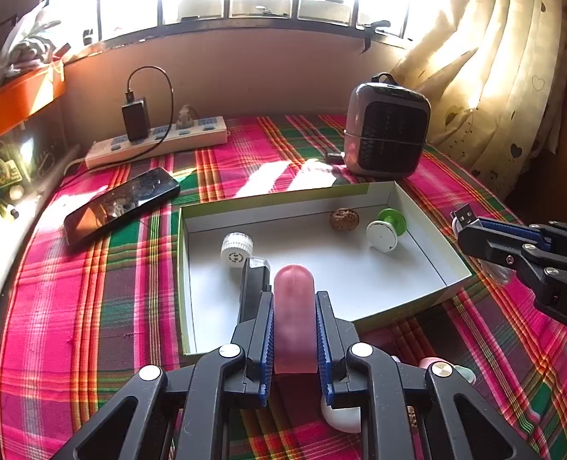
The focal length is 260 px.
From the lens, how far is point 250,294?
0.182m

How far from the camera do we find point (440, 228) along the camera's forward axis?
289 millimetres

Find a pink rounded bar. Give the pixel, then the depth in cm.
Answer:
(294, 318), 10.1 cm

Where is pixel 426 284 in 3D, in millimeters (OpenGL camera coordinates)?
(138, -53, -224)

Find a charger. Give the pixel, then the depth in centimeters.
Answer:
(136, 120), 35.3 centimeters

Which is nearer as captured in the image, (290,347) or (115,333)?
(290,347)

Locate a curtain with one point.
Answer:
(498,72)

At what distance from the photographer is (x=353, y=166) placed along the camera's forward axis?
0.343 meters

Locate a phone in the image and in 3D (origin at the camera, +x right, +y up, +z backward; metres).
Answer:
[123,203], at (-0.194, 0.032, -0.275)

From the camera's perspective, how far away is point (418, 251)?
0.254 meters

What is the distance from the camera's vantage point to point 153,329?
0.597ft

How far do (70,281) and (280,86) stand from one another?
51.8cm

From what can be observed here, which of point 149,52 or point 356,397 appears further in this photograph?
point 149,52

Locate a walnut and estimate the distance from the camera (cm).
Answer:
(343, 219), 25.5 cm

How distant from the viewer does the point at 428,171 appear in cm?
40.1

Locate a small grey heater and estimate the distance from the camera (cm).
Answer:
[387,131], 30.3 cm

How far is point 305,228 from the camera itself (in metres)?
0.271

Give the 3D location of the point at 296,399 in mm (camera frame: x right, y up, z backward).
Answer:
(8, -116, -153)

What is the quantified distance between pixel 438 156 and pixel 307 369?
0.518 m

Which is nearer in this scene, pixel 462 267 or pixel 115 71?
pixel 462 267

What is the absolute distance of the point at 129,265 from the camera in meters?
0.225

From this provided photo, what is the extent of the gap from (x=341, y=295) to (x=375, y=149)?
20.7 cm
